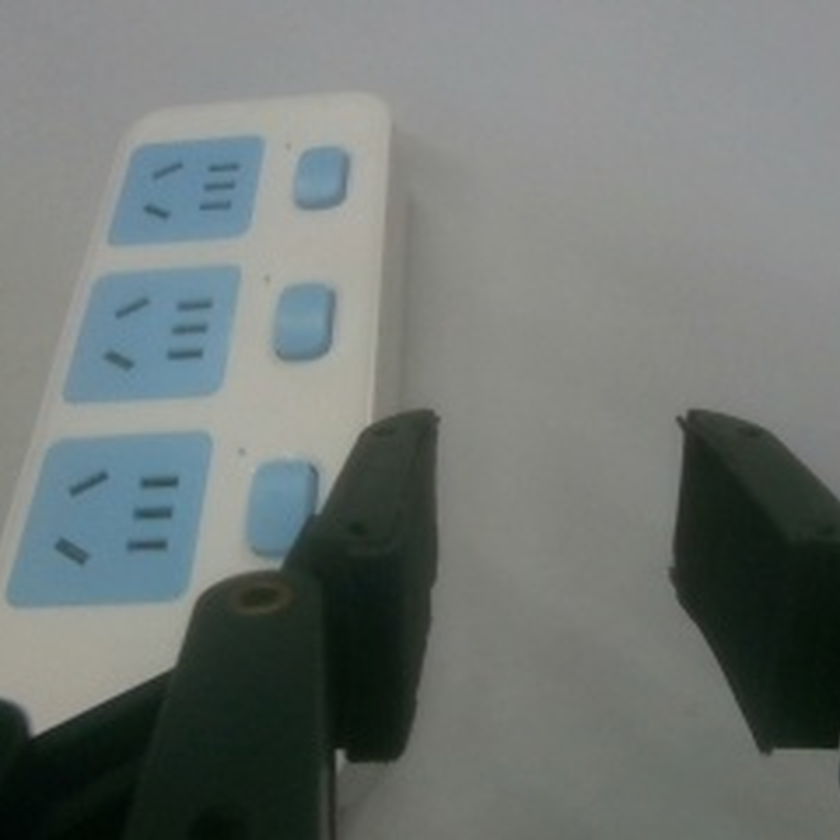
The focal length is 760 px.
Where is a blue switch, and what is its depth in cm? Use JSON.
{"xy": [306, 306], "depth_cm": 15.4}
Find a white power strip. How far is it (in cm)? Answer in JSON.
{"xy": [229, 358], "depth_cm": 15.3}
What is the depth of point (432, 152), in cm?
22.7
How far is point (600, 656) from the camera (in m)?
0.157
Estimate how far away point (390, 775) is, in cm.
14.9
